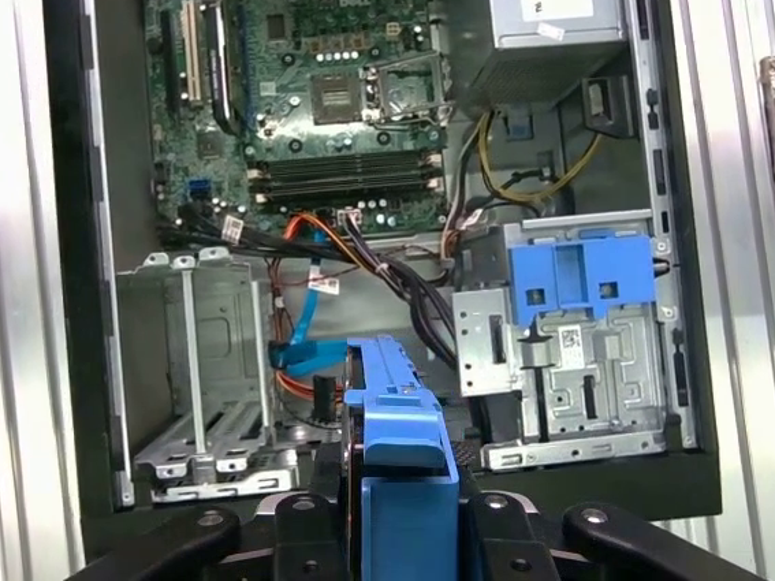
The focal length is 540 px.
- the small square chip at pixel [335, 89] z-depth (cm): 45.9
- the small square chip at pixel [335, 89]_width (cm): 4.0
